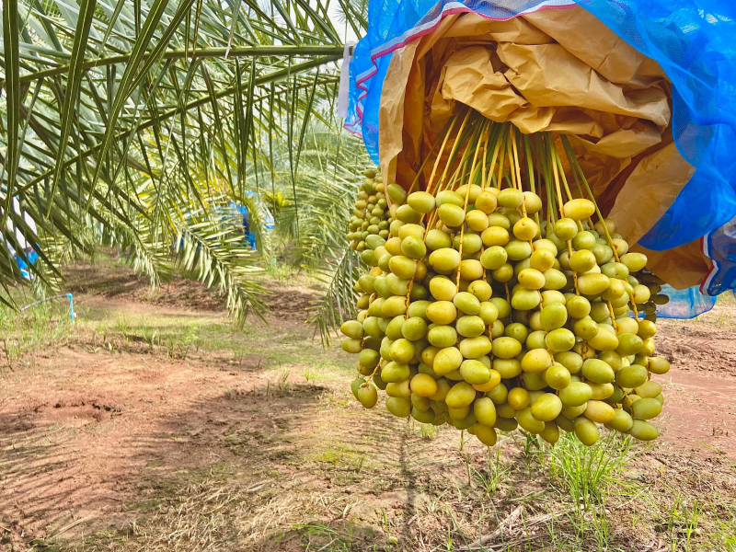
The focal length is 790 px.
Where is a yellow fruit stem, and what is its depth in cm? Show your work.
Position in the image: (468, 196)
Edges: (455, 288), (483, 122)
Span in the image = sqrt((483 - 455)^2 + (288 - 122)^2) = 168 px
Actual span: about 19.4 cm
Depth = focal length * actual span / span in the image = 790 * 19.4 / 168 = 91.2 cm
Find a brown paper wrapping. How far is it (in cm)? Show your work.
Position in the image: (550, 100)
Edges: (398, 51), (694, 169)
Span in the image = sqrt((694 - 398)^2 + (169 - 51)^2) = 319 px
Actual span: about 35.2 cm
Depth = focal length * actual span / span in the image = 790 * 35.2 / 319 = 87.2 cm
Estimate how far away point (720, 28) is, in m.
0.843
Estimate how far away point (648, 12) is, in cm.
83.0
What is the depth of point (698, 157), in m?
0.860
